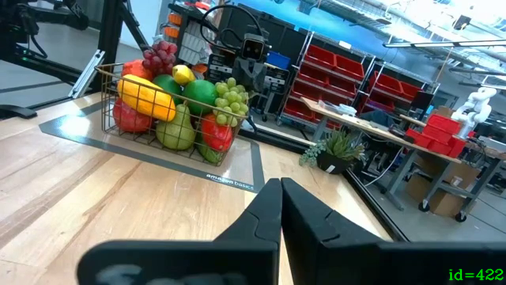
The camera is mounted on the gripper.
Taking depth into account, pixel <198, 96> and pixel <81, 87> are 33.5cm apart.
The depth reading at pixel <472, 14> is 390.7cm.
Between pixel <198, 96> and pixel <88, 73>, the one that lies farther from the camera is pixel <88, 73>.
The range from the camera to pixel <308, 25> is 471.1cm.
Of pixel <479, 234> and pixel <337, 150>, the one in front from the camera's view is pixel <337, 150>.
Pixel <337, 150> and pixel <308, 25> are 466.9cm apart.
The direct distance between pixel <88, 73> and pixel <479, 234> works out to 406.4cm.
